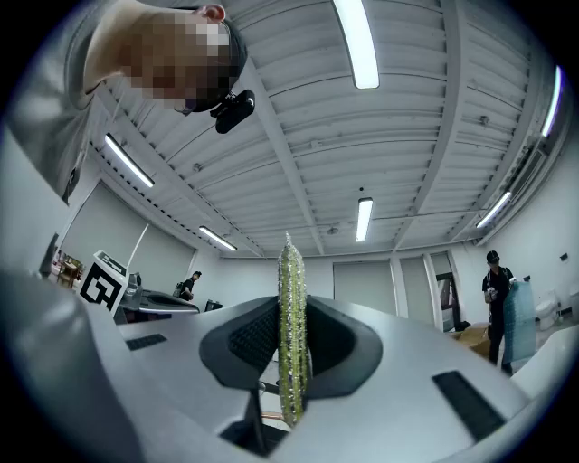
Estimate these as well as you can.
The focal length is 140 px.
**Question:** Which is at a greater distance from the camera, the spot at (194,148) or the spot at (316,132)?
**Answer:** spot at (194,148)

**Question:** How far does the camera sit from the spot at (168,227) (meters)? Digits only.
**Answer:** 3.24

**Question:** Would the spot at (233,175) be more than 1.3 m from the camera in this shot? (Y/N)
**Answer:** Y

**Question:** At what distance from the camera does the spot at (388,151) appear (meters)? Digits only.
**Answer:** 1.31

